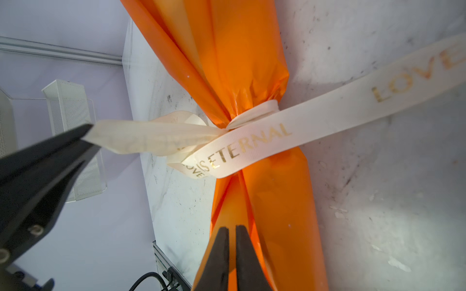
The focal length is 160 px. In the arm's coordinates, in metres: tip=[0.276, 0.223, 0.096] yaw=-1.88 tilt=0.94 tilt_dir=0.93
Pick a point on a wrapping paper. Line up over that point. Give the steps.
Wrapping paper: at (214, 41)
Spot straight below the gripper: (230, 233)
Offset right in the image ≈ -0.045 m
Offset up in the image ≈ 0.112 m
Image right, in the arm's axes = (cos(yaw), sin(yaw)) = (cos(-1.88), sin(-1.88)) = (-0.304, -0.953)
Image up, in the arm's axes = (-sin(yaw), cos(yaw)) = (0.953, -0.304)
Move = offset right * image right + offset up * image up = -0.045 * (-0.304, -0.953) + 0.112 * (0.953, -0.304) = (0.120, 0.009) m
New position = tip + move = (0.276, 0.223) + (0.120, 0.009) = (0.396, 0.232) m
Length of the move = sqrt(0.120^2 + 0.009^2) = 0.120 m
Lined up before moving (within 0.02 m)? 0.120 >= 0.02, so no
